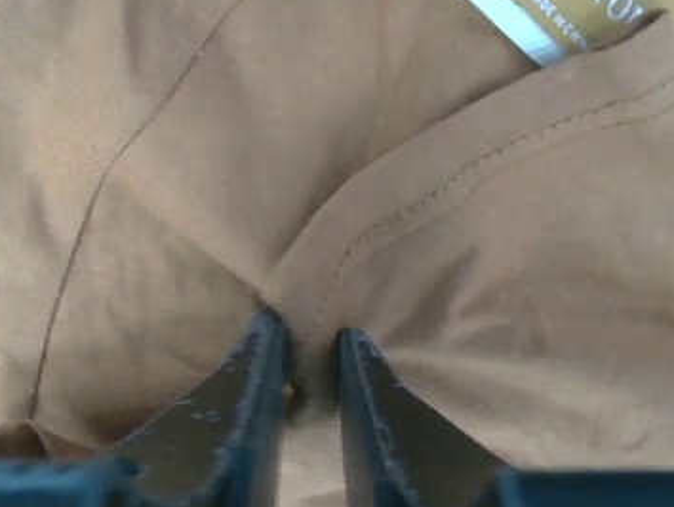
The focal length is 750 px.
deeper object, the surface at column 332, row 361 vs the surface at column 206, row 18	The surface at column 332, row 361
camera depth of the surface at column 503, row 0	13.0 cm
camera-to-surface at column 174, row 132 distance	13.4 cm
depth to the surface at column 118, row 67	12.9 cm
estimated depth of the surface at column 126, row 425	16.1 cm
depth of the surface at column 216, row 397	10.4 cm
